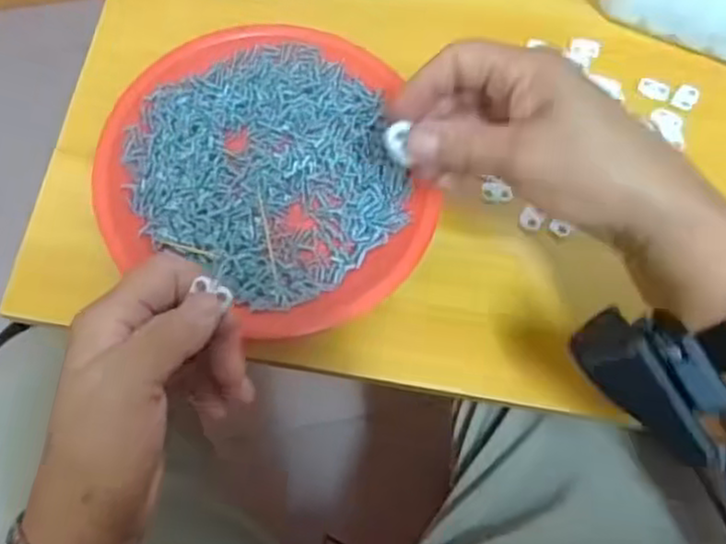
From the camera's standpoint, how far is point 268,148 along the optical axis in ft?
1.402

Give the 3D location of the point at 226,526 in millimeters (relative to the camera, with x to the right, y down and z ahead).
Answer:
(-93, 166, 492)

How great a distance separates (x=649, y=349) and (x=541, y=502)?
188 millimetres

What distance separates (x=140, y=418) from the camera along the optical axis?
26.8 cm

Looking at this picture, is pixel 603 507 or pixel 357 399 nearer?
pixel 603 507

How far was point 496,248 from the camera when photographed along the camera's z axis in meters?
0.422

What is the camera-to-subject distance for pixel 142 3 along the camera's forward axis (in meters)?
0.457

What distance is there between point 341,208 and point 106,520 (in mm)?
216

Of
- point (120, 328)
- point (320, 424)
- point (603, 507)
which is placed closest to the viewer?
point (120, 328)

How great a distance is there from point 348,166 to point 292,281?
7.9 centimetres

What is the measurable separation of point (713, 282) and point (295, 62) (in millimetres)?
258

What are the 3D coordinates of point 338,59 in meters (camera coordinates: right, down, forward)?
(-0.016, -0.133, 0.437)

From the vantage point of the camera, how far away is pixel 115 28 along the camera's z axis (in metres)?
0.452

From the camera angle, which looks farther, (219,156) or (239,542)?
(239,542)

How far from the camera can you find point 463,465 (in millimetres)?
523

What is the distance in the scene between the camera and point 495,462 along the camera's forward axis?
0.496 metres

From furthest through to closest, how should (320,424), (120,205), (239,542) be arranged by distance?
1. (320,424)
2. (239,542)
3. (120,205)

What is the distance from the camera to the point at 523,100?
0.324m

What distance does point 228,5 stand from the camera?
0.467 metres

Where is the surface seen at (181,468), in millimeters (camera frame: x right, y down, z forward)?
(-121, 127, 476)

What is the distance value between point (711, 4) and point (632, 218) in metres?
0.262

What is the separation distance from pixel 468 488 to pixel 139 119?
321 millimetres

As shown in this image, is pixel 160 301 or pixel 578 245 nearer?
pixel 160 301
